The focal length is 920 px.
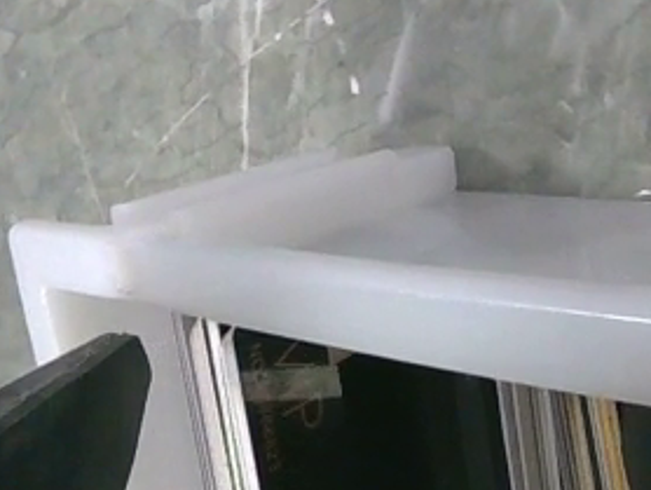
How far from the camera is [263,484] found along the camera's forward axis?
0.16 m

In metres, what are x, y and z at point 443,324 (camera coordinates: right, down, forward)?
(0.014, 0.009, 0.104)

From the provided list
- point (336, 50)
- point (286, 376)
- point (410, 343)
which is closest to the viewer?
point (410, 343)

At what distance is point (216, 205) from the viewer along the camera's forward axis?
14.6 centimetres

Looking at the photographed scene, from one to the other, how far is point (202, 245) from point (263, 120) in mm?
98

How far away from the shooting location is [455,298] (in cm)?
10.2

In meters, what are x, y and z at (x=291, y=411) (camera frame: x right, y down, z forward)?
(-0.006, 0.029, 0.159)

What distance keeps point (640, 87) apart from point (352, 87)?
69 mm

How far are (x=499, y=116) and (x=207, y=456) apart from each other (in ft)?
0.28

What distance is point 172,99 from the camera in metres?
0.25

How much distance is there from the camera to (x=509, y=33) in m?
0.17

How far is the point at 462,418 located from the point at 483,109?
2.41 inches

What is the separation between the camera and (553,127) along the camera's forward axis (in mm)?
171

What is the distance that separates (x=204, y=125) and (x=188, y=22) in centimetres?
2.6

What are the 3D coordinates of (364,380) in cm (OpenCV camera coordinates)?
(0.7, 2.5, 16.9)

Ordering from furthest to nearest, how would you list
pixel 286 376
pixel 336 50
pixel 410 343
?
pixel 336 50 → pixel 286 376 → pixel 410 343

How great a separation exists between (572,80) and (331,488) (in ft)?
0.28

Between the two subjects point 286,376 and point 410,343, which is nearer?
point 410,343

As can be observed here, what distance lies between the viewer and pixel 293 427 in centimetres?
16.0

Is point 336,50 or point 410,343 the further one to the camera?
point 336,50

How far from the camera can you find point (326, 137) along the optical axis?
0.704 ft

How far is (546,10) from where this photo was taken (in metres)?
0.17
